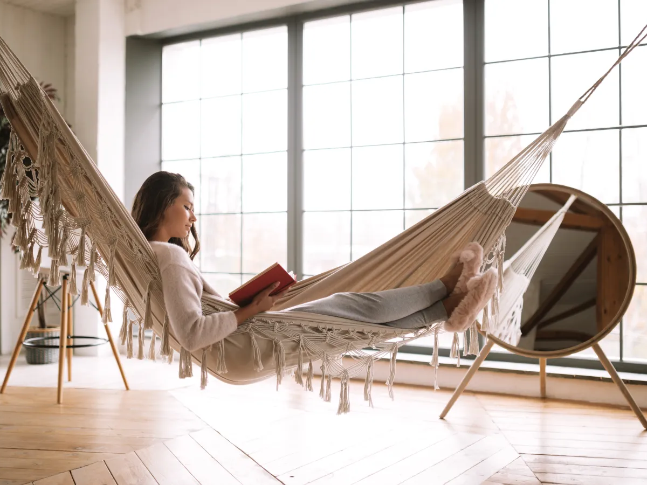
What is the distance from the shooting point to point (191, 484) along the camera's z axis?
5.99ft

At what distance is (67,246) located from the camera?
66.6 inches

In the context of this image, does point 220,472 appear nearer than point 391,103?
Yes

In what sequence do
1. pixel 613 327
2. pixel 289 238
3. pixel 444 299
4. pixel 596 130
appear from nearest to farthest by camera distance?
pixel 444 299
pixel 613 327
pixel 596 130
pixel 289 238

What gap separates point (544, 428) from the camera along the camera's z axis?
2.42m

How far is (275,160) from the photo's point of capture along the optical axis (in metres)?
3.76

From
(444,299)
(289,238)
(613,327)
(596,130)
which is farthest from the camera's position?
(289,238)

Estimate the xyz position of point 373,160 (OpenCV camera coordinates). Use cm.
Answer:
(29, -47, 347)

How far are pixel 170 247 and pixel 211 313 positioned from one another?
0.21m

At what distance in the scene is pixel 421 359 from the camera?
10.5 feet

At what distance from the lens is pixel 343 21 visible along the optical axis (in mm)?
3542

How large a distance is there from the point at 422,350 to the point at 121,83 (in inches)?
101

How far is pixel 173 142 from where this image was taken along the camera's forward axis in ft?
13.7

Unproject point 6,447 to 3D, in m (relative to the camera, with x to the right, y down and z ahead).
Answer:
(-1.12, 0.73, 2.12)

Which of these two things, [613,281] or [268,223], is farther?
[268,223]

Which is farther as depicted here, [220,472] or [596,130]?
[596,130]

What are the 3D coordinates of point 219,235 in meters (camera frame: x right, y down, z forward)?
(-0.69, -0.04, 3.98)

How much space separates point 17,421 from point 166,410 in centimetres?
60

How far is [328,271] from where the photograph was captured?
2060 millimetres

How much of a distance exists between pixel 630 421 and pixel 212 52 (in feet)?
10.4

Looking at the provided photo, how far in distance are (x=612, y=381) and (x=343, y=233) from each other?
61.7 inches

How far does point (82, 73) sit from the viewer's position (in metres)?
3.87

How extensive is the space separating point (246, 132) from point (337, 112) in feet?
2.14
